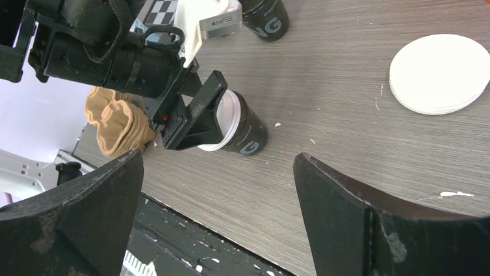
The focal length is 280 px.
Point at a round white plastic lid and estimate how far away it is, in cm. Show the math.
Position in the image: (442, 66)
Edge pixels: (441, 34), (441, 114)
Span in pixels = 114 − 34 = 80 px
Physical span ≈ 9.3 cm
Depth = focal length × physical span / span in pixels = 280 × 9.3 / 80 = 32.5 cm
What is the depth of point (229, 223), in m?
0.437
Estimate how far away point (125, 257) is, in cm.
53.2
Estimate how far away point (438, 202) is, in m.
0.303
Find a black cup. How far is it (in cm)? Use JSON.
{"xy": [266, 20], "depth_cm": 45.4}
